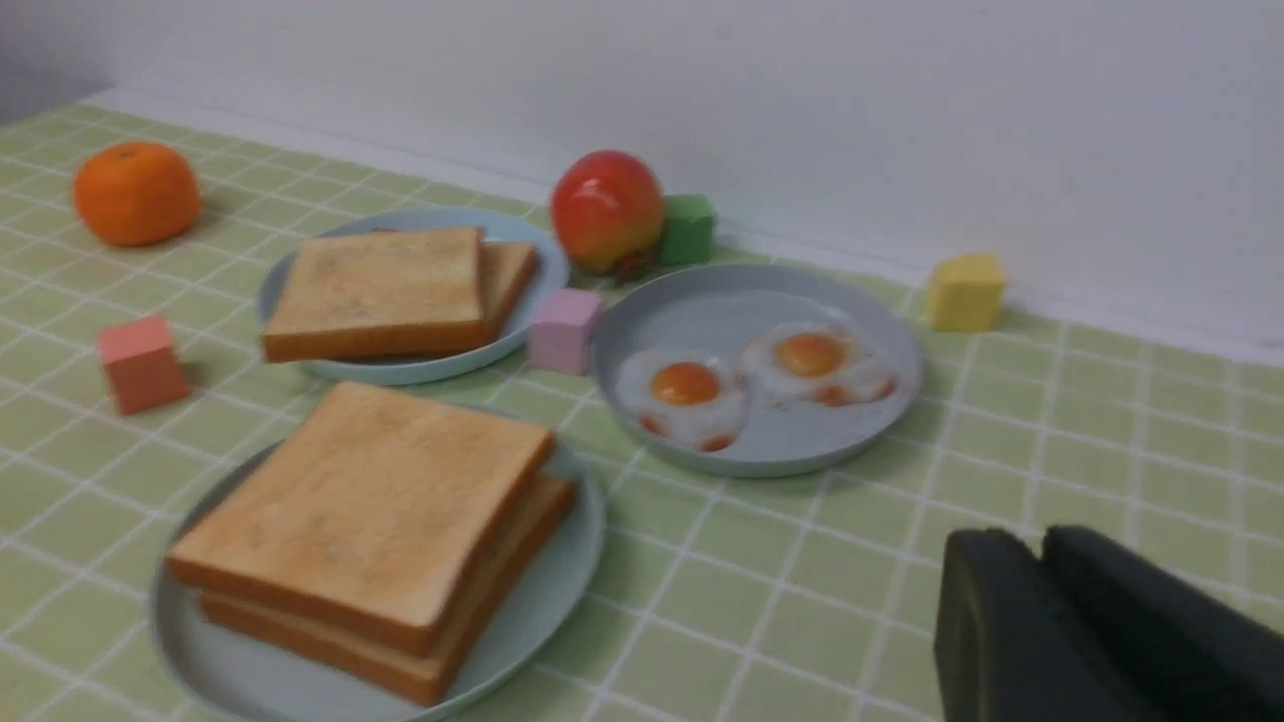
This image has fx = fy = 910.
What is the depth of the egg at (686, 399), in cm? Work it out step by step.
Actual size ≈ 7.4 cm
Edge pixels: (616, 388), (748, 410)
Size in the image = √((748 - 616)² + (410 - 388)²) = 134 px
Depth = focal length × actual size / size in the image = 910 × 7.4 / 134 = 50.3 cm
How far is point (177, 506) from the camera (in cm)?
44.1
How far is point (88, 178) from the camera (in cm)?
60.9
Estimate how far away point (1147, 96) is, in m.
0.51
